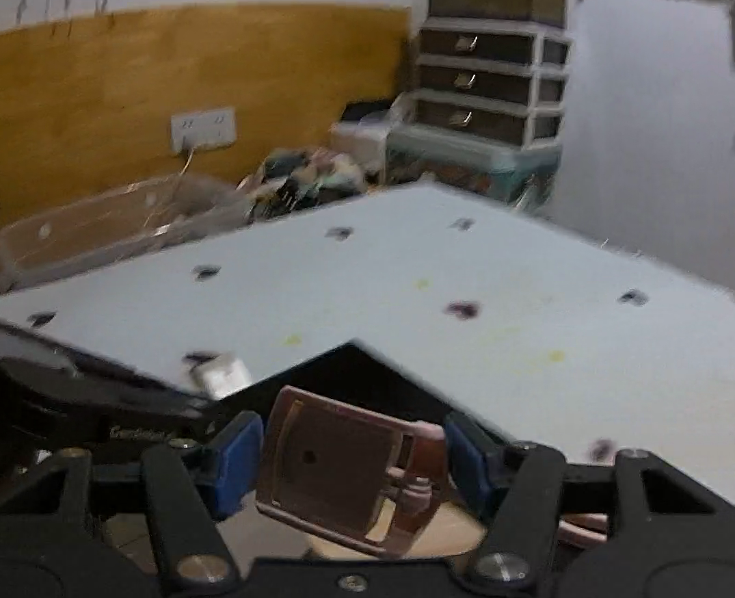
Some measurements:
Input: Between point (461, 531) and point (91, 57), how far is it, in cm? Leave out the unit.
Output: 110.7
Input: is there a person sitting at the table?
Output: no, nobody's in view
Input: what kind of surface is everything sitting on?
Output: a pale tabletop with scattered dark and yellow spots
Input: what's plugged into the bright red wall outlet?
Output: the wall outlet is actually white, and a thin cable seems to run down from it.
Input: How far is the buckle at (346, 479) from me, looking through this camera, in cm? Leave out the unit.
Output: 12.4
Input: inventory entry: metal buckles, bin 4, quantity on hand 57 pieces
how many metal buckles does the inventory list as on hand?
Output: the inventory lists 57 pieces on hand.
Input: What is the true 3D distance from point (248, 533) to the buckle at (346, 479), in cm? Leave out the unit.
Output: 16.2
